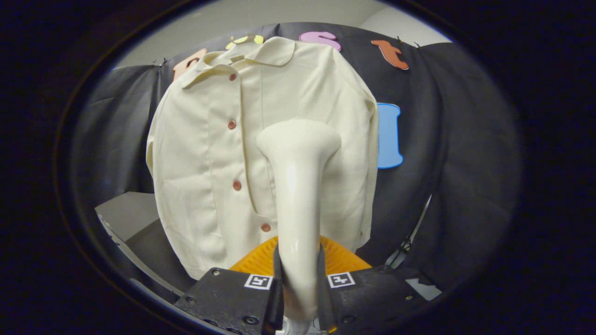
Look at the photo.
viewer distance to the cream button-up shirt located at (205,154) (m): 0.193
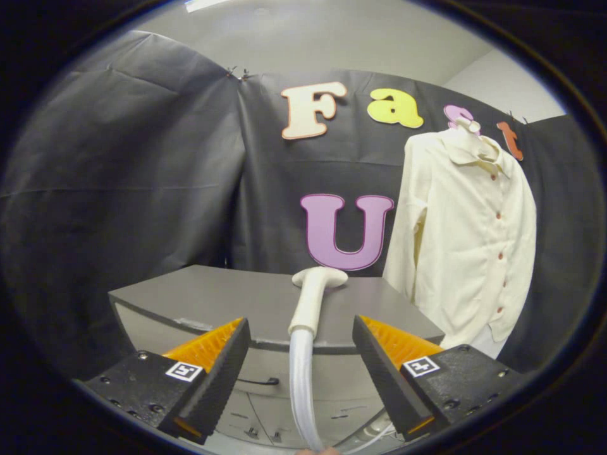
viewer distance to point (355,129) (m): 0.668
